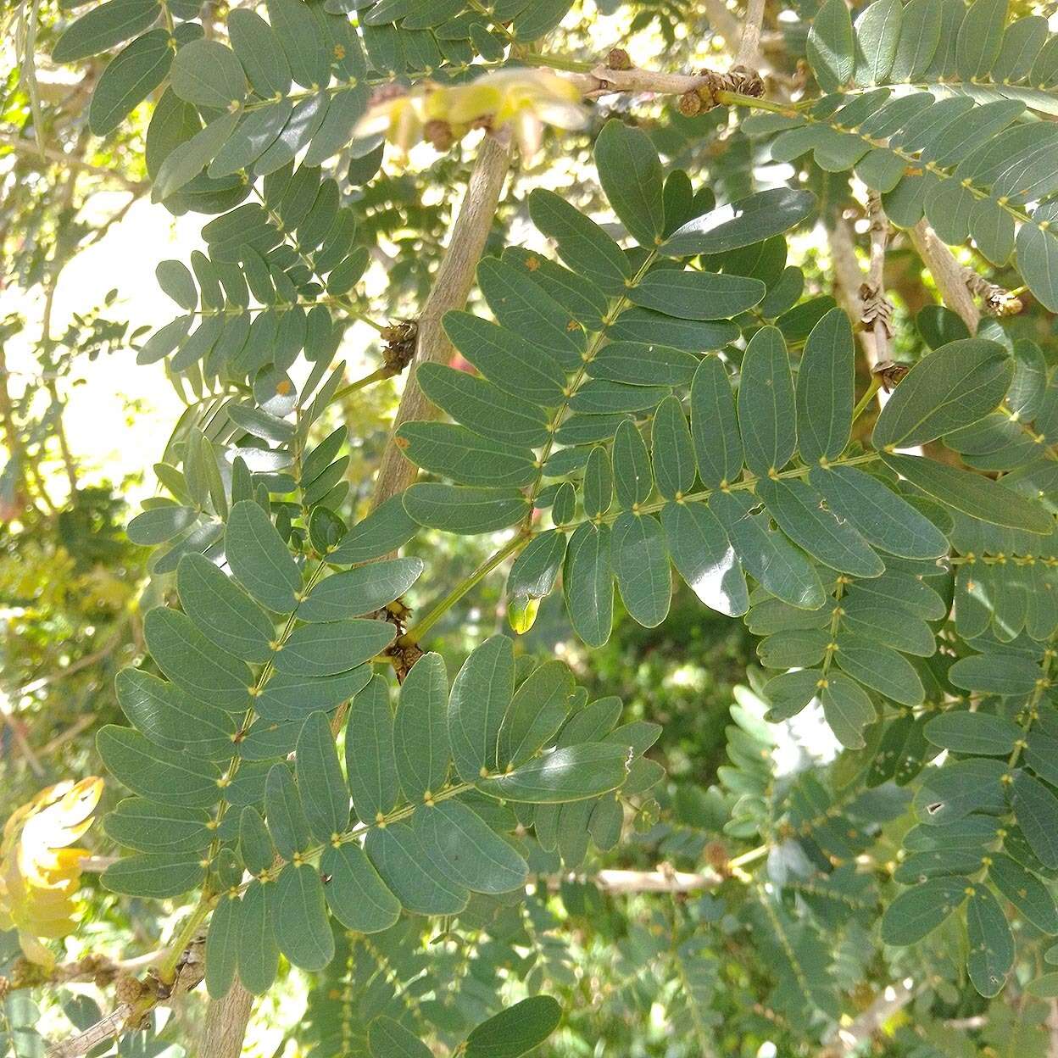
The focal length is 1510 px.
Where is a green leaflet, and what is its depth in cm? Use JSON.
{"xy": [971, 493], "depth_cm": 27.5}
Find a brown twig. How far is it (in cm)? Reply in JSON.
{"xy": [447, 299], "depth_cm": 34.1}
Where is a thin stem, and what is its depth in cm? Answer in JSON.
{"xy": [464, 588], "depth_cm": 29.7}
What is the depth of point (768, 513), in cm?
28.6
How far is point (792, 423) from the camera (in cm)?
28.1
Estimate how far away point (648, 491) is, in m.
0.289
